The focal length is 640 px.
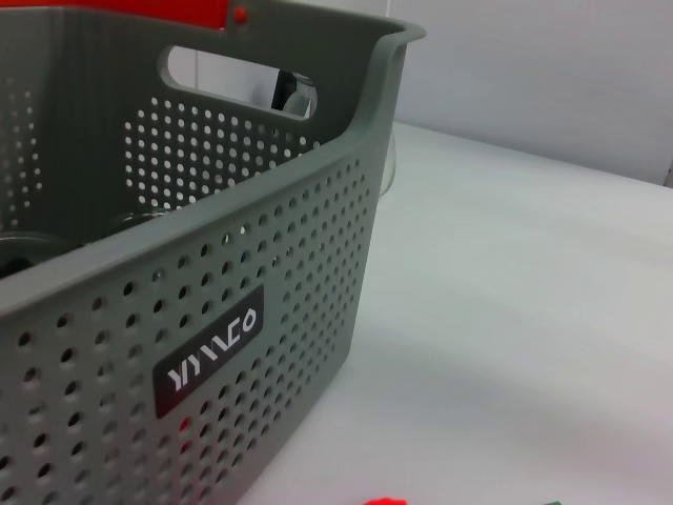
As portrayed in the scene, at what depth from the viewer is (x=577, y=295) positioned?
496 millimetres

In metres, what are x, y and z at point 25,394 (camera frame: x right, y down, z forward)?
(-0.071, 0.032, 0.152)

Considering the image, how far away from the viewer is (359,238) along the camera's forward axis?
321 mm

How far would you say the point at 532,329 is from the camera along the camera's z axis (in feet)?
1.453

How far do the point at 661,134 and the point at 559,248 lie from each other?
32.6cm

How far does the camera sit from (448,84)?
2.838 ft

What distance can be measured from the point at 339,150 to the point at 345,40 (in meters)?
0.124

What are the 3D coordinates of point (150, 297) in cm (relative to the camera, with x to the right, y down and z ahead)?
(-5.0, 1.1, 17.9)

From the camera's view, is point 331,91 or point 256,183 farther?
point 331,91

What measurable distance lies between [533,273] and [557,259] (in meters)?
0.045

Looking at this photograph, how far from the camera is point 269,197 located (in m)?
0.205

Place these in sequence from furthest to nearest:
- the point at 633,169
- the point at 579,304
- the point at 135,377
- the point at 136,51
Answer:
1. the point at 633,169
2. the point at 579,304
3. the point at 136,51
4. the point at 135,377

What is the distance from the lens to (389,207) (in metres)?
0.617

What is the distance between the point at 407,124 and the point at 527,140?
0.164m

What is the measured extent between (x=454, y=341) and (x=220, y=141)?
199 millimetres

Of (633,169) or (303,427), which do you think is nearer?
(303,427)

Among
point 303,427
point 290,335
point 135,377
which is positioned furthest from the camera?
point 303,427

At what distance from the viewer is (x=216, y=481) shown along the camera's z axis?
0.822ft

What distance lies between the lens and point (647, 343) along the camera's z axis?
444mm

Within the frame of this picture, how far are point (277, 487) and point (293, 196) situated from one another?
14.2cm

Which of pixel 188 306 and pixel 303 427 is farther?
pixel 303 427

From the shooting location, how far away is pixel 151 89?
414 mm

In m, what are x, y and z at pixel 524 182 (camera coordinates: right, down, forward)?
(0.221, -0.084, 0.729)
